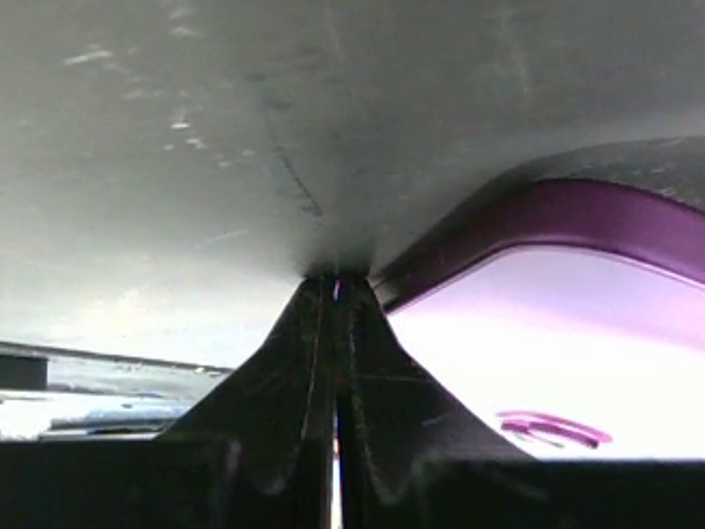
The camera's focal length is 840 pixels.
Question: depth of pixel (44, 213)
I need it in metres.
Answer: 0.09 m

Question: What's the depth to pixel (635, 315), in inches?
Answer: 4 in

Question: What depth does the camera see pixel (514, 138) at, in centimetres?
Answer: 8 cm

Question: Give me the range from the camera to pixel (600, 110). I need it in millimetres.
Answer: 69 mm

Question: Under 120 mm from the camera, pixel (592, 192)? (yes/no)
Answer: yes

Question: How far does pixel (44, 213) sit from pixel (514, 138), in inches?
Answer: 2 in

